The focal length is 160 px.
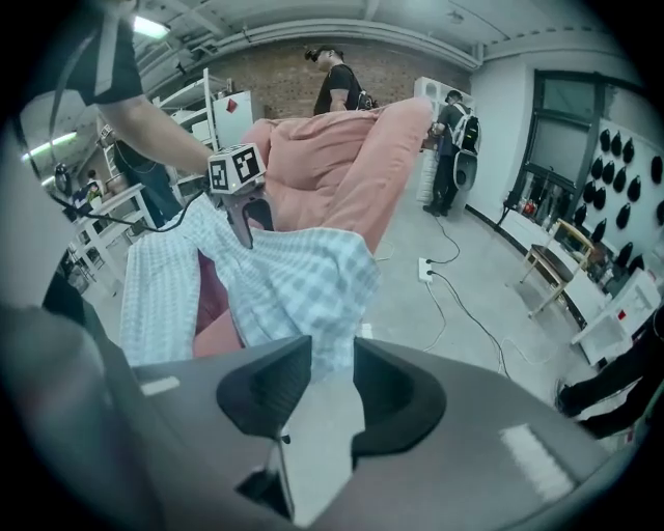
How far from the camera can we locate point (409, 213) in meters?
1.873

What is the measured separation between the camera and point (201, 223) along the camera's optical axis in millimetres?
386

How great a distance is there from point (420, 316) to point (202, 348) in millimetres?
941

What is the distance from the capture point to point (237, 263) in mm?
271

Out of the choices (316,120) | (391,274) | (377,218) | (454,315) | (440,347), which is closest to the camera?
(377,218)

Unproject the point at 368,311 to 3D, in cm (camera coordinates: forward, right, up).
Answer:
(83.1, 18.0, -29.0)

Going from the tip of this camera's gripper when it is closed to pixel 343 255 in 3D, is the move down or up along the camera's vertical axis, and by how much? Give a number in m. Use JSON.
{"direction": "up", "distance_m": 0.056}

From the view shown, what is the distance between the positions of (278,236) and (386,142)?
8.84 inches

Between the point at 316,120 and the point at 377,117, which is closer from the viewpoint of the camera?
the point at 377,117

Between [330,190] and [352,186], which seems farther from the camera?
[330,190]

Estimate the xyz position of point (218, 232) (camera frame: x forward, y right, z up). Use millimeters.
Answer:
(360, -316, 70)

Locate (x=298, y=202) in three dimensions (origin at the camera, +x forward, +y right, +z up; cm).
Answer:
(42.2, -10.7, 15.9)

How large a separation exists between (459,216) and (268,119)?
8.354ft

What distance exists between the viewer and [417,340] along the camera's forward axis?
2.267 ft

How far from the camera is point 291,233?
237 mm

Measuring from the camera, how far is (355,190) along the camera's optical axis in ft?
0.596

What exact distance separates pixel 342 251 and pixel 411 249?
129.6cm

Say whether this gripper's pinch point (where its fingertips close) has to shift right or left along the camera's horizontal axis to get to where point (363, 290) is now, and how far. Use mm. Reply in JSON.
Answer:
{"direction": "right", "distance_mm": 39}

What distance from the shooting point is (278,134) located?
402mm

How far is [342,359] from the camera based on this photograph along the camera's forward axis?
0.167 m

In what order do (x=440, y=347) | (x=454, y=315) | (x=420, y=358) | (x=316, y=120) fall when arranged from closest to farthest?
(x=420, y=358) → (x=316, y=120) → (x=440, y=347) → (x=454, y=315)

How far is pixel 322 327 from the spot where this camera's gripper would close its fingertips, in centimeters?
3.9

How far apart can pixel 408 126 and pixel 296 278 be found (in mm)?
263

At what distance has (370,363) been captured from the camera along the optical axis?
0.086 meters

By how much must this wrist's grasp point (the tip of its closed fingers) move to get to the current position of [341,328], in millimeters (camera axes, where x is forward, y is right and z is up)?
(57, 13, -23)

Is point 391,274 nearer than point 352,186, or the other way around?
point 352,186

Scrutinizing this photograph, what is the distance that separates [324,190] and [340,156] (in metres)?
0.090
